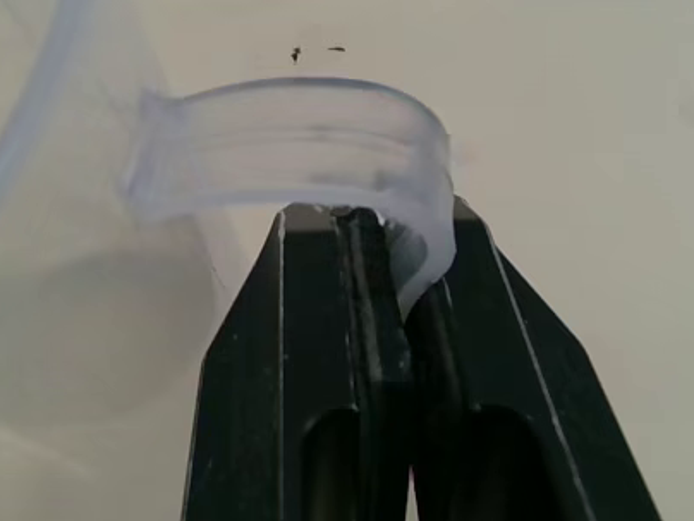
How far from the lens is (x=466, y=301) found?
0.214ft

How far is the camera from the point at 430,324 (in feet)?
0.21

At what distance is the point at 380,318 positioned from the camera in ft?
0.21

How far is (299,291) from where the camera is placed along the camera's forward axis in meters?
0.07

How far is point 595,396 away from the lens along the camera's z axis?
6.4cm

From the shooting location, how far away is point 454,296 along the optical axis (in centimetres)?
6.5

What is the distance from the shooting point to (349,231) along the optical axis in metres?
0.07
